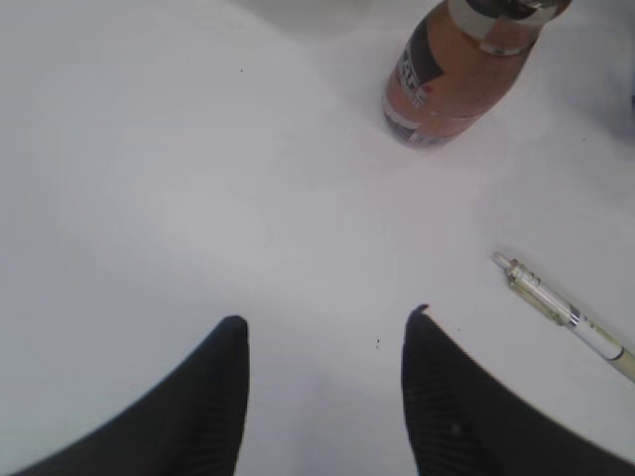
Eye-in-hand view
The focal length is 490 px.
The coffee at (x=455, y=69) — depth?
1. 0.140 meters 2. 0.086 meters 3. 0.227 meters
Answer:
3
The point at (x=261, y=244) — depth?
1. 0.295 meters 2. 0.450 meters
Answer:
1
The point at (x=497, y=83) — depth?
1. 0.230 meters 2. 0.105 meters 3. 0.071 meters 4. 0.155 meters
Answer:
1
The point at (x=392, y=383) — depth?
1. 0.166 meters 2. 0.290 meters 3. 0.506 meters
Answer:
2
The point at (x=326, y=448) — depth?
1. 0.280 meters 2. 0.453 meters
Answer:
1
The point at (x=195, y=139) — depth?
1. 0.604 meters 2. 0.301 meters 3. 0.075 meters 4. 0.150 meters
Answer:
2
